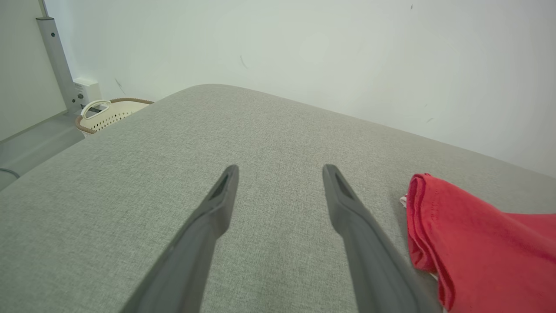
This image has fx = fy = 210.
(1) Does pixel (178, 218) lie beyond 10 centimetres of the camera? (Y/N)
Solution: Y
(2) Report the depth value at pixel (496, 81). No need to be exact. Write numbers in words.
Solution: Fifty centimetres
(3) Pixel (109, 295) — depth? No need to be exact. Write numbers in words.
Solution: Thirteen centimetres
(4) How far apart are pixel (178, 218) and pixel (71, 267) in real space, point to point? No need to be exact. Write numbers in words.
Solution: Eight centimetres
